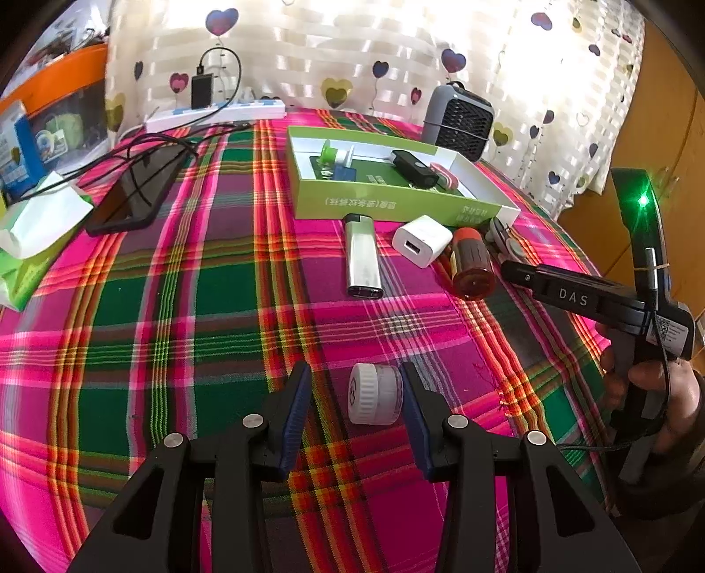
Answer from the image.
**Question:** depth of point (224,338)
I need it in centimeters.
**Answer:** roughly 12.9 centimeters

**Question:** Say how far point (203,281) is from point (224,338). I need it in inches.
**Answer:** roughly 1.7 inches

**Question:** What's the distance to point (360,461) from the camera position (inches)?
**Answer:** roughly 4.2 inches

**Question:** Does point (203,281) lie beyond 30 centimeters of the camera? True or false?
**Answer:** false

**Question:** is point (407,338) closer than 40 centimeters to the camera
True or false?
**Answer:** true

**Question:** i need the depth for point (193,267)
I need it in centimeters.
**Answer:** roughly 15.2 centimeters

